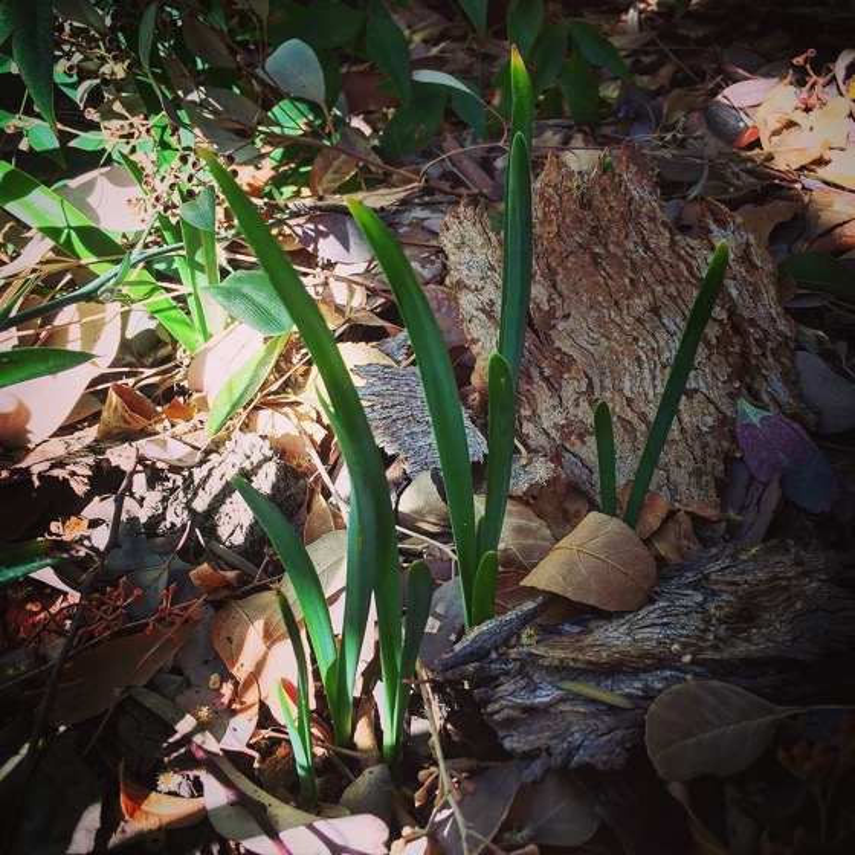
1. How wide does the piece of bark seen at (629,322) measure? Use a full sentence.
Measured across, the piece of bark seen at (629,322) comes to 13.0 cm.
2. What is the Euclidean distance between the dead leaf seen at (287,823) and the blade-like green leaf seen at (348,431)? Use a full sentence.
The vector from the dead leaf seen at (287,823) to the blade-like green leaf seen at (348,431) has a length of 13.4 cm.
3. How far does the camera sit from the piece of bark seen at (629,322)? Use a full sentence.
The camera's distance to the piece of bark seen at (629,322) comes out to 49.0 cm.
